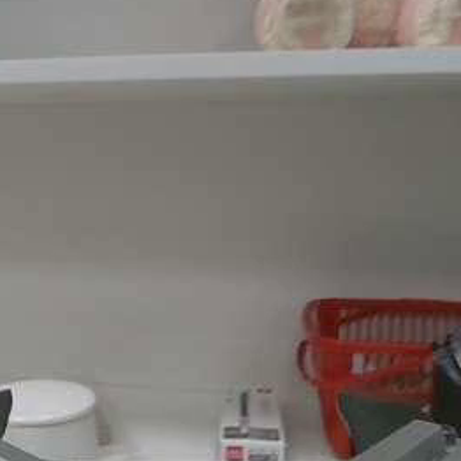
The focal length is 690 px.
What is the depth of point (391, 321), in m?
0.732
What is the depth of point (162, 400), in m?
0.765
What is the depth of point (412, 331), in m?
0.727
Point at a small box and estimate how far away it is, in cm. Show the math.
Location: (250, 433)
Edges: (220, 426), (282, 426)
Apparent size = 282 - 220 = 62 px
Real size ≈ 5.6 cm
Depth = focal length * real size / apparent size = 690 * 5.6 / 62 = 62.3 cm
